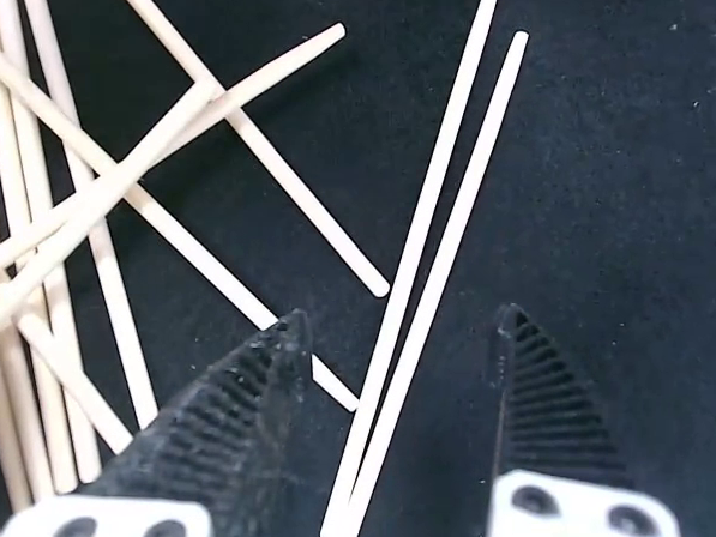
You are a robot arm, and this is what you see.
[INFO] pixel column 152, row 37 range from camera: 6.4 inches
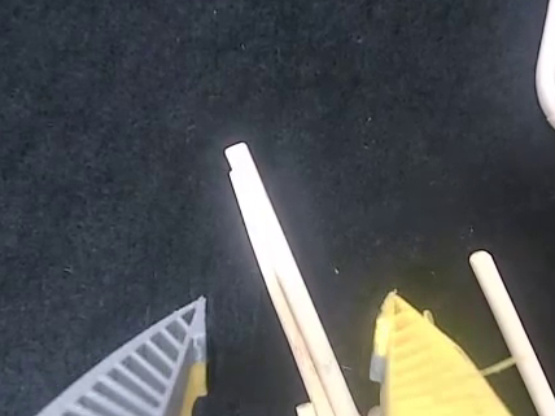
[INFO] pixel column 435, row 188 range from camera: 6.4 inches
